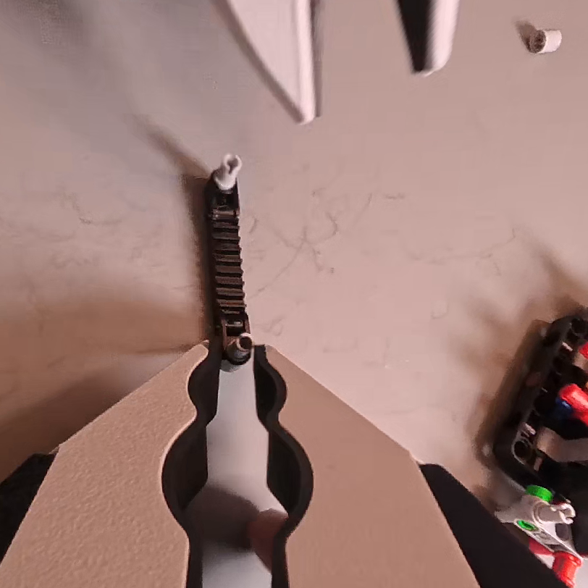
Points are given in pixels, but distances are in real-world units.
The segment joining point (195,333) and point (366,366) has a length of 5.2 cm.
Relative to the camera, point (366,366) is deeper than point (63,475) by 9.0 cm.
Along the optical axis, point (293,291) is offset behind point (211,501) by 3.1 cm.
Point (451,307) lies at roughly 19.4 cm from the camera.
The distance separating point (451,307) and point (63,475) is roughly 14.0 cm.
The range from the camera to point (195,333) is 15.7 cm.
